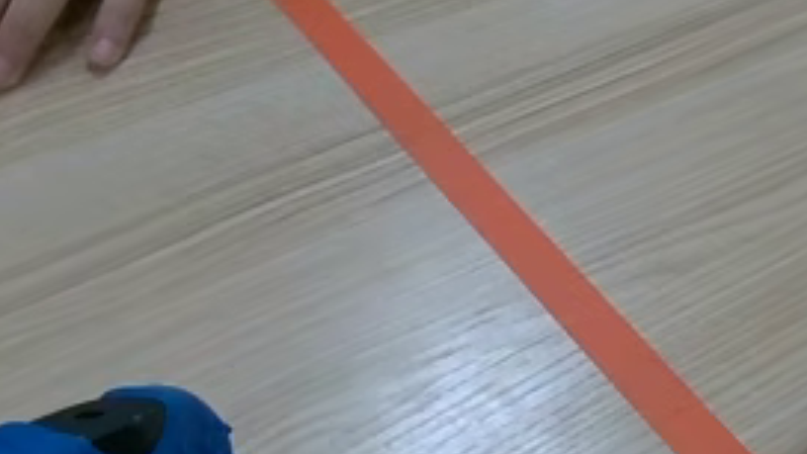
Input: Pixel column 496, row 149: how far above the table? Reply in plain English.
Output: It's 0.0 cm up.
